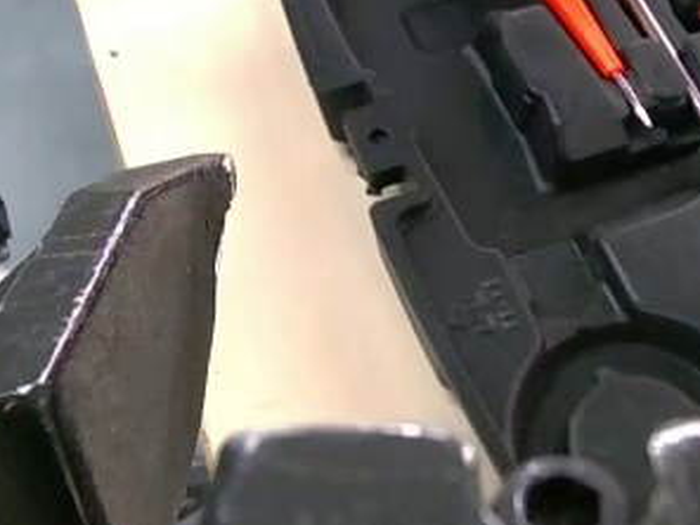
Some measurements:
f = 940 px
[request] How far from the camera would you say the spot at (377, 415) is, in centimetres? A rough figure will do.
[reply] Approximately 21 centimetres
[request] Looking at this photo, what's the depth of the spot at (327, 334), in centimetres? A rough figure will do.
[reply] Approximately 22 centimetres
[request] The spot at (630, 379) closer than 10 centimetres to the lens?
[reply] Nope
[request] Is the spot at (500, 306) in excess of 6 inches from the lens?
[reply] Yep
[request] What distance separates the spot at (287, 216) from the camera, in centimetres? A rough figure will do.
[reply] Approximately 24 centimetres
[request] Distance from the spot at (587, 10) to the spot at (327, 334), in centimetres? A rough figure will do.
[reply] Approximately 12 centimetres
